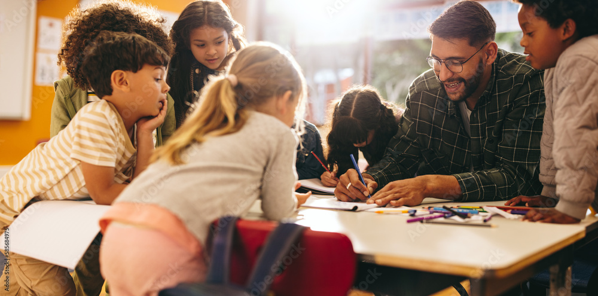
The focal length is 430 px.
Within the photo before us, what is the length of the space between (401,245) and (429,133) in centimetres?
118

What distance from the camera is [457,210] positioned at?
124 cm

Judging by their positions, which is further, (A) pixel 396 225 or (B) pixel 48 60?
(B) pixel 48 60

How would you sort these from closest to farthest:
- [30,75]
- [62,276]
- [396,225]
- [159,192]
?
[159,192], [396,225], [62,276], [30,75]

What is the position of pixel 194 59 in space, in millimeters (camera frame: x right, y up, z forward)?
(-524, 445, 2150)

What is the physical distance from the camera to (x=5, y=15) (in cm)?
380

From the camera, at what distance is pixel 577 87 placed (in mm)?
1113

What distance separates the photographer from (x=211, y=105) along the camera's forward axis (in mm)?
1078

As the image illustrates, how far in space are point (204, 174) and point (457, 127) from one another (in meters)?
1.31

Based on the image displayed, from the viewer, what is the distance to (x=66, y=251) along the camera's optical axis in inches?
42.8

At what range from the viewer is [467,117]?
1.89m

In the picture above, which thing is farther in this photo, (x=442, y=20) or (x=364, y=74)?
(x=364, y=74)

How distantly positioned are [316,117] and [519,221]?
14.3ft

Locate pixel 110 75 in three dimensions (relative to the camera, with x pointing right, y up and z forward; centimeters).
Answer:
(-62, 24, 141)

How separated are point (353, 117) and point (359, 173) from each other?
49 centimetres

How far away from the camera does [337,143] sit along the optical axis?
6.72 feet

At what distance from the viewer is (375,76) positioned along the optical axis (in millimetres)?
5145

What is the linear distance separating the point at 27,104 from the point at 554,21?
423 cm

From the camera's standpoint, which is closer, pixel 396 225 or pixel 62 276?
pixel 396 225

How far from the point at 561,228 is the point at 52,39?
14.4 ft

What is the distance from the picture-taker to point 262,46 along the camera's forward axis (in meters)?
1.18

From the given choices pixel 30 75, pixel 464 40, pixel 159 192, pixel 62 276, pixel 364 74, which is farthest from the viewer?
pixel 364 74

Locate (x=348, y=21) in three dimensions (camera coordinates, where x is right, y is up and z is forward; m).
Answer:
(0.61, 1.56, 5.27)
